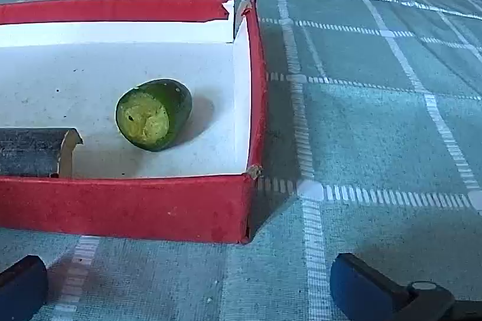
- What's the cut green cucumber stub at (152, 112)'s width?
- about 3.1cm
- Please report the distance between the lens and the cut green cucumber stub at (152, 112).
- about 20.0cm
